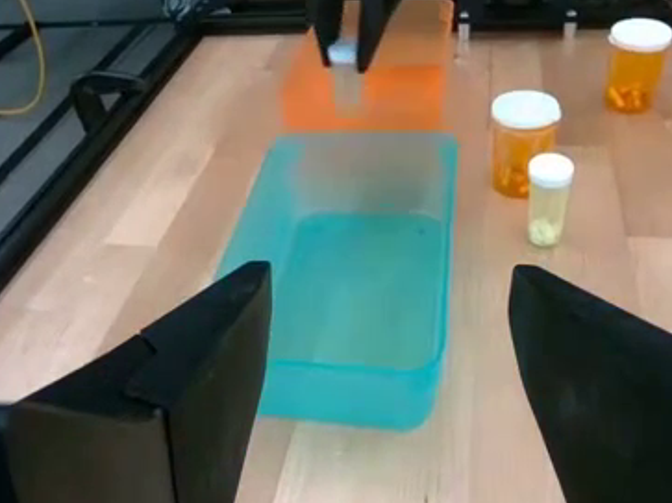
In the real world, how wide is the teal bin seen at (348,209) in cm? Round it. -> Around 14 cm
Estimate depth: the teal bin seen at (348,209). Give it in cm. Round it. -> Around 45 cm
